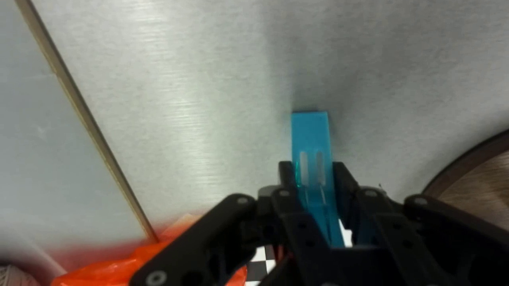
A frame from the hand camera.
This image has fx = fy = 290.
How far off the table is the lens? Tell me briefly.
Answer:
The camera is at 15.1 cm.
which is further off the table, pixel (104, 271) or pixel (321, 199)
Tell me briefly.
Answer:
Pixel (321, 199) is higher.
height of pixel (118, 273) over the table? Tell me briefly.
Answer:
Its height is 2.5 cm.
